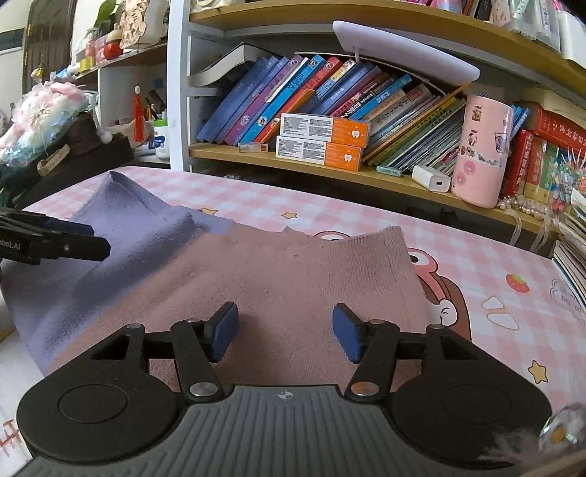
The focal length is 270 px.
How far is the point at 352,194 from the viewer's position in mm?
464

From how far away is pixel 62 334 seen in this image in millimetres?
120

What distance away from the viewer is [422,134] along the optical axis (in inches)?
15.52

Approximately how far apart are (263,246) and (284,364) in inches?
4.09

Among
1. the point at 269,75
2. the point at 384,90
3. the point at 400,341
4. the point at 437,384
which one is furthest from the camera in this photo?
the point at 269,75

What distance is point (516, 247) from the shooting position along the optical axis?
12.89 inches

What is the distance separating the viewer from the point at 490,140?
28.6 cm

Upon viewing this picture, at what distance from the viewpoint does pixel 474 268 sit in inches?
10.36

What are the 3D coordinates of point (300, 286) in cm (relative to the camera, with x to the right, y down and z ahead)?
(1.1, 2.6, 17.4)

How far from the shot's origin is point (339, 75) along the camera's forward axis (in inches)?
16.16

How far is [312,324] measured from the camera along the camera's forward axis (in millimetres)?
148

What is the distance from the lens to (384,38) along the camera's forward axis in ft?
0.881

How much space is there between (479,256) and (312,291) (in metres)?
0.261

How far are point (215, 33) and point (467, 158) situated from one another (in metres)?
0.555

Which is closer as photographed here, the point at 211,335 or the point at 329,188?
the point at 211,335

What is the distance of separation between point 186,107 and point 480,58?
1.890ft

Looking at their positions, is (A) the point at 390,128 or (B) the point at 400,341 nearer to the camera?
(B) the point at 400,341

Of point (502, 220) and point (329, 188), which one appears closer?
point (502, 220)

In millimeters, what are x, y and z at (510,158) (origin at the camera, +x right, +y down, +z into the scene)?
(403, -153, 342)

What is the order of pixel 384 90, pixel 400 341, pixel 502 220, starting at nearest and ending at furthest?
pixel 400 341, pixel 502 220, pixel 384 90

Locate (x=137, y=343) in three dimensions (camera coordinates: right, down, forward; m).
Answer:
(-0.045, 0.030, 0.072)

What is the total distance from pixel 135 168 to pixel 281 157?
348mm

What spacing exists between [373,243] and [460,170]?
28.4 centimetres
